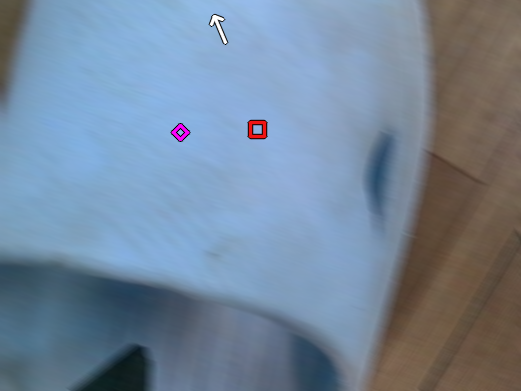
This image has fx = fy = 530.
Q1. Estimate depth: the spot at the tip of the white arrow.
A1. 9.7 cm.

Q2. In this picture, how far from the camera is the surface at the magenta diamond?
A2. 9.1 cm.

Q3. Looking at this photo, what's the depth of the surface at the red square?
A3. 9.4 cm.

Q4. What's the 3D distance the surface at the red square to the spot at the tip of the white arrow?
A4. 2.1 cm.

